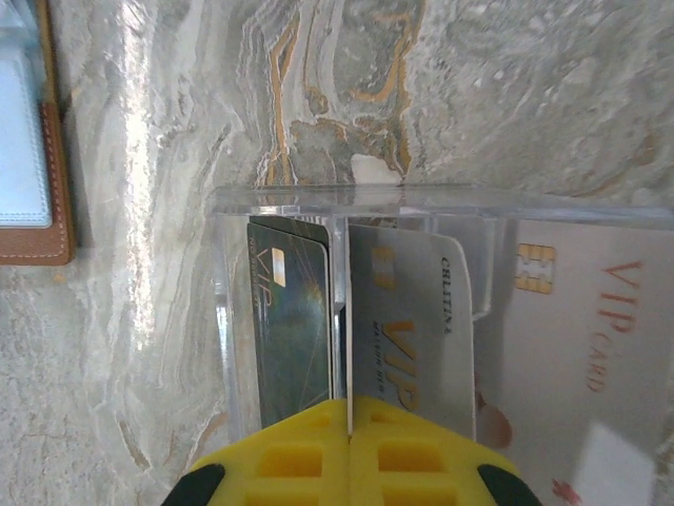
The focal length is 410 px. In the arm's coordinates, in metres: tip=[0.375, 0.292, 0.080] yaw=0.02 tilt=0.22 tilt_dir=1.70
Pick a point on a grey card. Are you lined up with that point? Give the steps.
Grey card: pixel (421, 285)
Going straight down, the gripper lands at: (345, 311)
Error right in the image ≈ 0.020 m
Error up in the image ≈ 0.026 m
Image right, in the arm's axes = (cos(yaw), sin(yaw)) = (cos(0.02), sin(0.02)) = (1.000, 0.020)
Image up, in the arm's axes = (-sin(yaw), cos(yaw)) = (-0.020, 1.000)
Move = error right * image right + error up * image up = 0.020 * (1.000, 0.020) + 0.026 * (-0.020, 1.000) = (0.019, 0.026) m
New position = tip + move = (0.375, 0.292) + (0.019, 0.026) = (0.394, 0.318) m
Length of the move = sqrt(0.019^2 + 0.026^2) = 0.032 m
Lined up (within 0.02 m)? 0.032 >= 0.02, so no
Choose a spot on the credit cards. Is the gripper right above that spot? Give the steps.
Credit cards: pixel (411, 358)
Going straight down, the gripper lands at: (345, 311)
Error right in the image ≈ 0.017 m
Error up in the image ≈ 0.006 m (measured in the arm's xy plane; from this camera angle, the point appears below the landing spot)
Image right, in the arm's axes = (cos(yaw), sin(yaw)) = (cos(0.02), sin(0.02)) = (1.000, 0.020)
Image up, in the arm's axes = (-sin(yaw), cos(yaw)) = (-0.020, 1.000)
Move = error right * image right + error up * image up = 0.017 * (1.000, 0.020) + 0.006 * (-0.020, 1.000) = (0.017, 0.006) m
New position = tip + move = (0.375, 0.292) + (0.017, 0.006) = (0.392, 0.298) m
Length of the move = sqrt(0.017^2 + 0.006^2) = 0.018 m
Lined up (within 0.02 m)? 0.018 < 0.02, so yes
